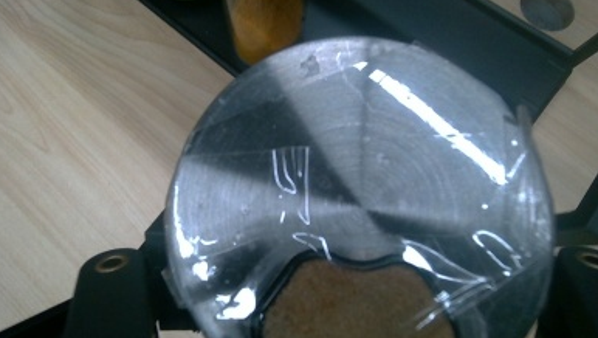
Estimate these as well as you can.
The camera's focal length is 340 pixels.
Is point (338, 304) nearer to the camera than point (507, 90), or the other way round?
point (338, 304)

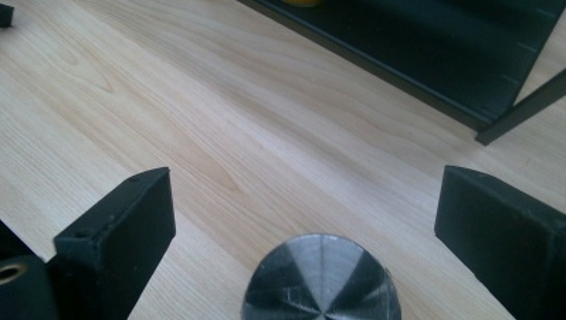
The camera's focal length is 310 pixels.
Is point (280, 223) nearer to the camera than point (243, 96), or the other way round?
point (280, 223)

